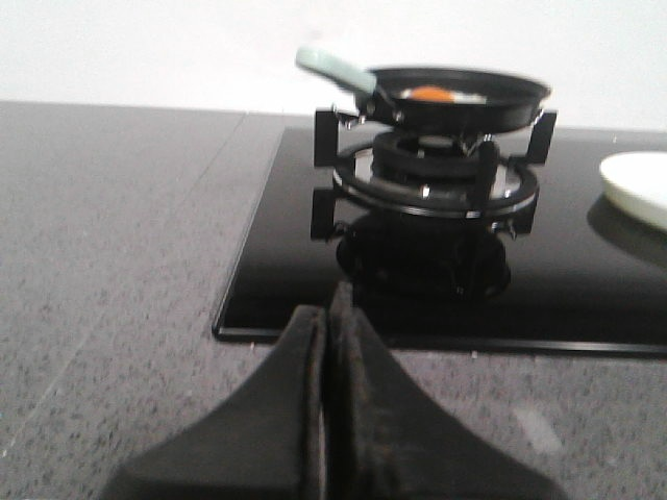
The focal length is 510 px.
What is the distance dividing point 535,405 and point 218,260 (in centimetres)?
19.6

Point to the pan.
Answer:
(458, 99)

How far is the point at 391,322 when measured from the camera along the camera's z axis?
262mm

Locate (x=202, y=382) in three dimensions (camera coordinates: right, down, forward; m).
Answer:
(-0.056, 0.067, 0.220)

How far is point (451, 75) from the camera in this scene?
0.497 metres

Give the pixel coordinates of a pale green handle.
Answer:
[334, 68]

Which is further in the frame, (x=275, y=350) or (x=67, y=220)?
(x=67, y=220)

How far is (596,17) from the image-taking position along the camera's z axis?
25.80 inches

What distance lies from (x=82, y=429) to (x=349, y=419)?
6.13 inches

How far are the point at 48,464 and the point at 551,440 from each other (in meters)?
0.186

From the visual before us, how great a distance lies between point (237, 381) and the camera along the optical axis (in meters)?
0.222

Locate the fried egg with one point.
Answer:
[431, 94]

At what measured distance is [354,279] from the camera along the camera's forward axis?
299 mm

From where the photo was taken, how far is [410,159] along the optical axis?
412 mm

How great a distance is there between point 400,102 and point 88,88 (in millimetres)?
510

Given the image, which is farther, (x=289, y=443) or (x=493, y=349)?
(x=493, y=349)

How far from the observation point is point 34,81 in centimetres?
69.1

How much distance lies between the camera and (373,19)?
0.658 metres

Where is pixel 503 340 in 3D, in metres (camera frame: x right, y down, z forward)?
(0.083, 0.055, 0.252)

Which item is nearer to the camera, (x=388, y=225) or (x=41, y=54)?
(x=388, y=225)
